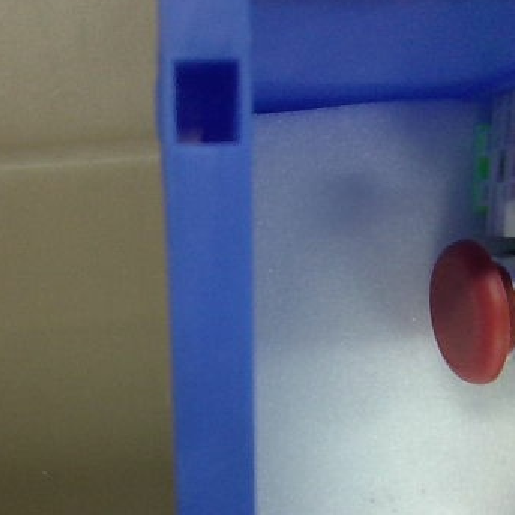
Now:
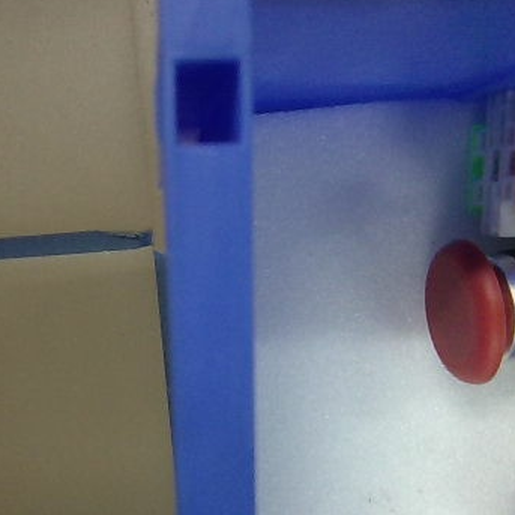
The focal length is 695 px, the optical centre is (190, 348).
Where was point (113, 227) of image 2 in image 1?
out of view
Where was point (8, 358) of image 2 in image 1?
out of view
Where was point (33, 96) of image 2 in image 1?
out of view
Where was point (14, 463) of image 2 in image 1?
out of view
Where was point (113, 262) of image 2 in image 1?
out of view
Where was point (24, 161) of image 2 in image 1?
out of view
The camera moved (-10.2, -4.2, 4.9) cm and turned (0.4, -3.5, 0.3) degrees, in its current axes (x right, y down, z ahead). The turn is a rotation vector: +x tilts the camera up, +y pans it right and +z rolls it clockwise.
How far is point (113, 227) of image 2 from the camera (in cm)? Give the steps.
Same point in image 1: out of view, so can't triangulate
Depth by eye ≈ 32.1 cm
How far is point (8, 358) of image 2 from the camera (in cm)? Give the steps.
Same point in image 1: out of view, so can't triangulate
Depth by eye ≈ 33.8 cm
